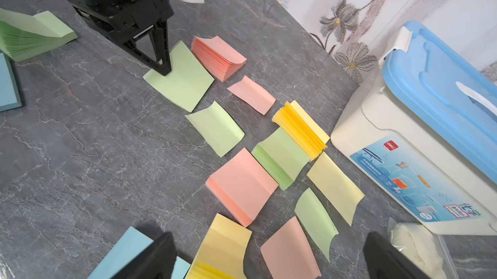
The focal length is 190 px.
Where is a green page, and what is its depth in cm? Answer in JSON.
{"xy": [185, 85], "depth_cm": 32.4}
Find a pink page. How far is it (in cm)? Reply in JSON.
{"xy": [286, 250], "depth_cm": 26.7}
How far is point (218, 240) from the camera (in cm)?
24.0
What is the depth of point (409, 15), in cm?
42.3
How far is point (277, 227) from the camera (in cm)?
28.5
